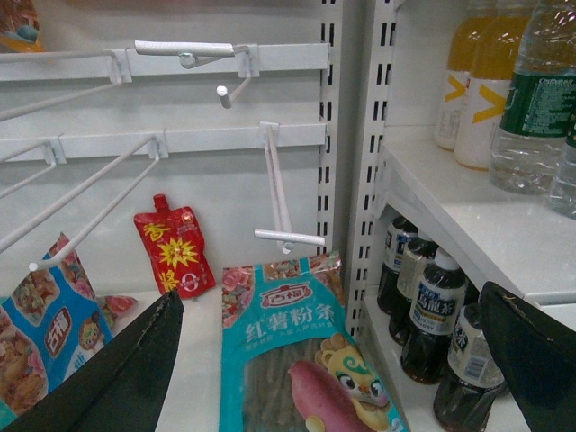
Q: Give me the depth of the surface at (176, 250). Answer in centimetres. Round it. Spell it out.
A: fifty-seven centimetres
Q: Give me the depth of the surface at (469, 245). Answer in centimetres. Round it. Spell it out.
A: thirty centimetres
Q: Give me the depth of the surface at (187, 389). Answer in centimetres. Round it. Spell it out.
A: forty-six centimetres
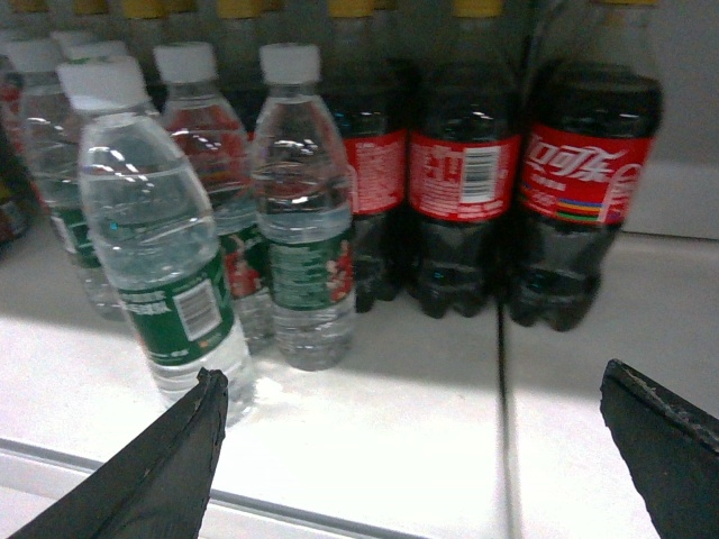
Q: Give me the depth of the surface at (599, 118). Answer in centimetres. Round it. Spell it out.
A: twenty-seven centimetres
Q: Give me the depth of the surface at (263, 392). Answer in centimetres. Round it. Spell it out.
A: thirty-three centimetres
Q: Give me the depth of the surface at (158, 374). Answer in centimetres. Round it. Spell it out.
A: twenty-six centimetres
